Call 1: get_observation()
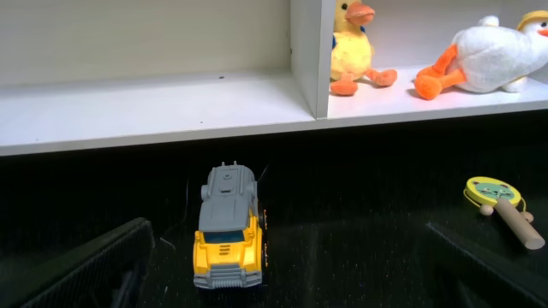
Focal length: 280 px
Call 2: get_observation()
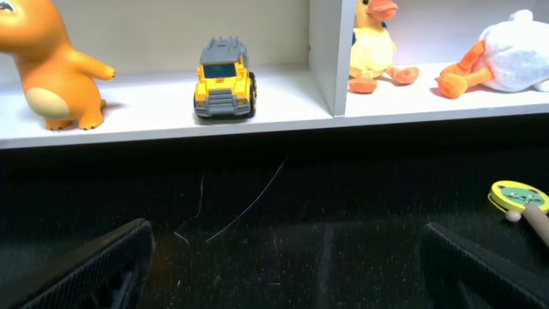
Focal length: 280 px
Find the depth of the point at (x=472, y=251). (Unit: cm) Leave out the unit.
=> 7.3
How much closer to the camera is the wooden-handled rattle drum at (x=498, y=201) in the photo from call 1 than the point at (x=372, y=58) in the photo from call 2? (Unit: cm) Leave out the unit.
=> 5.6
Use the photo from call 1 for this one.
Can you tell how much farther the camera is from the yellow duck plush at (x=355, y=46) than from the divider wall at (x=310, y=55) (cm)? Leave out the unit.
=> 5.8
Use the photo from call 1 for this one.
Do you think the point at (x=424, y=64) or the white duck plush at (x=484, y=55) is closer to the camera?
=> white duck plush at (x=484, y=55)
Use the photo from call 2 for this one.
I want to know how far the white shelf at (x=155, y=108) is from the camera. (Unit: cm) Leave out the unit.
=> 33.8
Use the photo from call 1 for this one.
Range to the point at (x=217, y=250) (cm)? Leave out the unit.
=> 21.7
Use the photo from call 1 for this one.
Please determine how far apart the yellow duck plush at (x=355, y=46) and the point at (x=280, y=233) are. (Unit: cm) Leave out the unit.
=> 25.1
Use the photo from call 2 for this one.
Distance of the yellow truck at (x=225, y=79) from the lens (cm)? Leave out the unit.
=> 27.6
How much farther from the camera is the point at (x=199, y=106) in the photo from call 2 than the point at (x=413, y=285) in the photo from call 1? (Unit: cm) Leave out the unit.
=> 4.5
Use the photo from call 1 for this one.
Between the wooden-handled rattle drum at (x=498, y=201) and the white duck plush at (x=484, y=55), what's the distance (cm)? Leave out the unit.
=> 16.3
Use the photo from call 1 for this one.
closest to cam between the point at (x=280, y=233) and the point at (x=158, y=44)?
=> point at (x=280, y=233)
